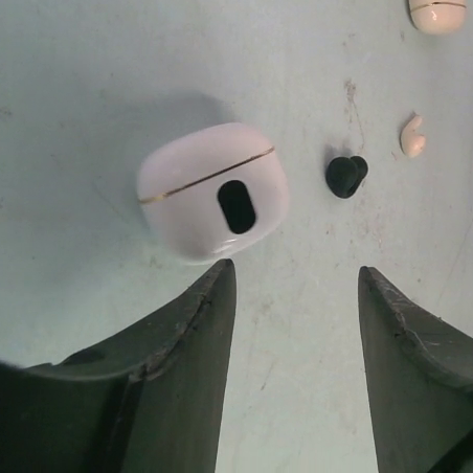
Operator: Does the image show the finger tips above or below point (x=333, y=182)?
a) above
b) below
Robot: b)
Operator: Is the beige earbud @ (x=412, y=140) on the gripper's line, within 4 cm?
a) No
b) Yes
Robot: a)
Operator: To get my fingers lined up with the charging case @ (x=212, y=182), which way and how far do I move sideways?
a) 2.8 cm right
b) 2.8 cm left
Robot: b)
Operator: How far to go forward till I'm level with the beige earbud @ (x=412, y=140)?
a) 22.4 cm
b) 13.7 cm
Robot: b)
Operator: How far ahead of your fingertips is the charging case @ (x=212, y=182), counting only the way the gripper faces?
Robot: 2.7 cm
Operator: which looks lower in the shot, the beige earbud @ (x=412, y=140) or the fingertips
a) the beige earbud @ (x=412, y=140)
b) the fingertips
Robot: b)
